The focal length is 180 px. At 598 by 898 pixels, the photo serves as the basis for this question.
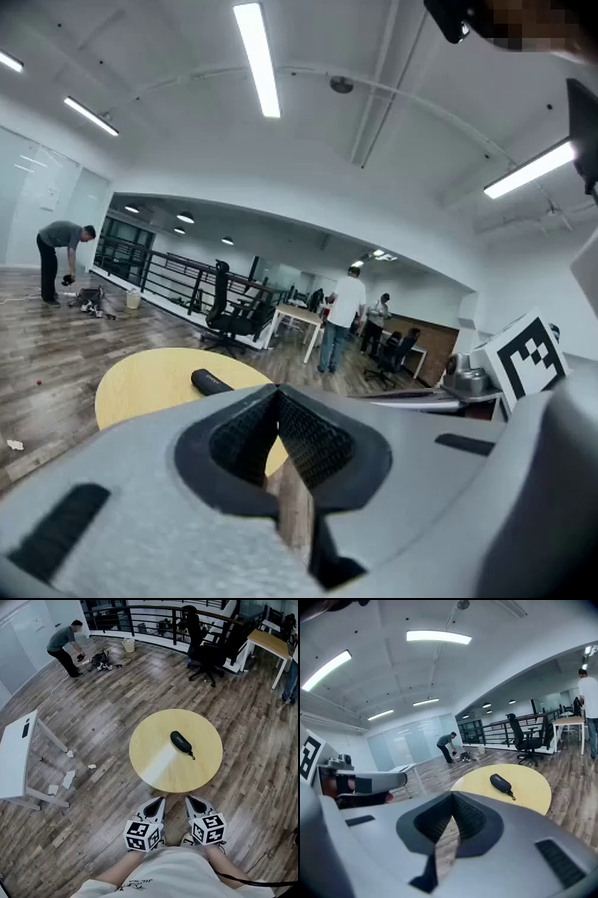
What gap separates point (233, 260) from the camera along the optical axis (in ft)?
17.398

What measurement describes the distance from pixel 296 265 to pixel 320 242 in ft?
3.336

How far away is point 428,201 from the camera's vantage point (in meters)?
2.557

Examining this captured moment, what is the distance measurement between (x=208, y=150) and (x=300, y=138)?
1.782 m

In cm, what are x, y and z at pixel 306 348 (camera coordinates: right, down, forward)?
(17.1, 103.0, 370.0)

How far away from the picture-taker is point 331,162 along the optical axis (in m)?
2.567

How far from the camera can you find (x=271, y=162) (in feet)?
8.553

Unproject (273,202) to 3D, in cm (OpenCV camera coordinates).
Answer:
(-38.6, -157.4, 267.4)

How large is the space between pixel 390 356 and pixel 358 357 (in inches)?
55.29

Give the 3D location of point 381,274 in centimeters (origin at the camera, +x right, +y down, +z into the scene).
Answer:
(278.7, -80.6, 585.1)

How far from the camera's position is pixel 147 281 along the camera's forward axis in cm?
325.0

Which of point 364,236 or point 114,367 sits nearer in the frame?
point 114,367

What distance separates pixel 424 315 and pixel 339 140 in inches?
165.55

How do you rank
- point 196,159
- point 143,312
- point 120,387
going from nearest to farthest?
point 120,387 → point 143,312 → point 196,159

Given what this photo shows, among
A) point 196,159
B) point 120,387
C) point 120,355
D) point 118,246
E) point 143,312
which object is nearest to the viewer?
point 120,387

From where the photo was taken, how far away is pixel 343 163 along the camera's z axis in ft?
8.407

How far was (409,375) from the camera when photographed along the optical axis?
4013 millimetres

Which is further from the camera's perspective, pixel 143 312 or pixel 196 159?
pixel 196 159

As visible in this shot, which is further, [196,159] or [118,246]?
[118,246]

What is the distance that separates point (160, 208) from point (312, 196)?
4.828m

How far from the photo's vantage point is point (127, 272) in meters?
3.126

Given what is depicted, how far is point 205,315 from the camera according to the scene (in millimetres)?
3135

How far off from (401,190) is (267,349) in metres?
3.501
